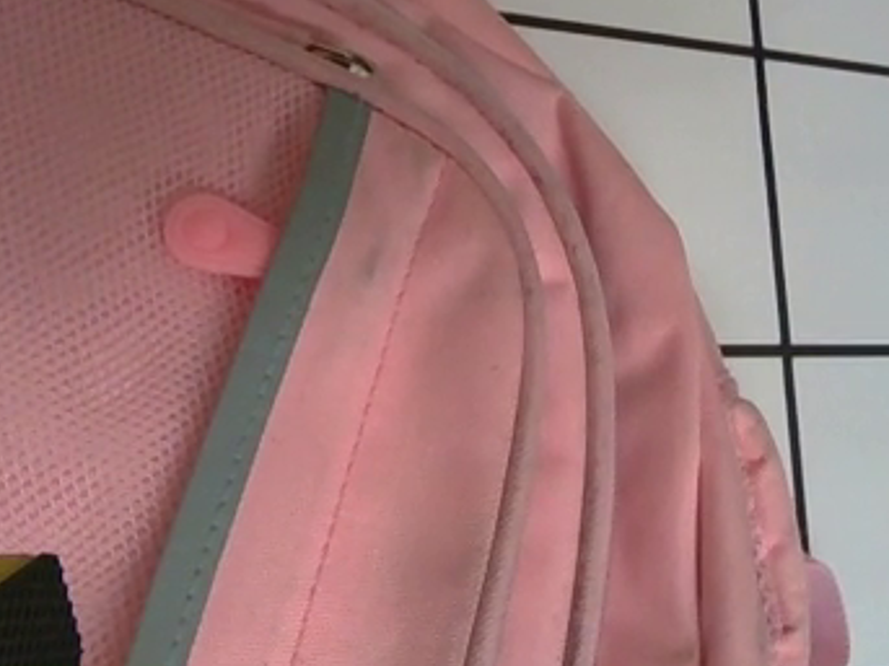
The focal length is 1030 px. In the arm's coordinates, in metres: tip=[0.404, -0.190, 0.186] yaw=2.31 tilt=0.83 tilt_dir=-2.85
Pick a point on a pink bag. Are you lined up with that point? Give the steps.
Pink bag: at (22, 203)
Where the gripper would land if lowered vertically: (295, 558)
Offset right in the picture ≈ -0.053 m
Offset up in the picture ≈ 0.061 m
Picture right, in the arm's axes = (cos(yaw), sin(yaw)) = (cos(2.31), sin(2.31)) = (-0.674, 0.739)
Picture up, in the arm's axes = (-sin(yaw), cos(yaw)) = (-0.739, -0.674)
Move = offset right * picture right + offset up * picture up = -0.053 * (-0.674, 0.739) + 0.061 * (-0.739, -0.674) = (-0.009, -0.080) m
New position = tip + move = (0.404, -0.190) + (-0.009, -0.080) = (0.395, -0.270) m
Distance to move = sqrt((-0.009)^2 + (-0.080)^2) = 0.081 m
Lined up (within 0.02 m)? 0.081 >= 0.02, so no
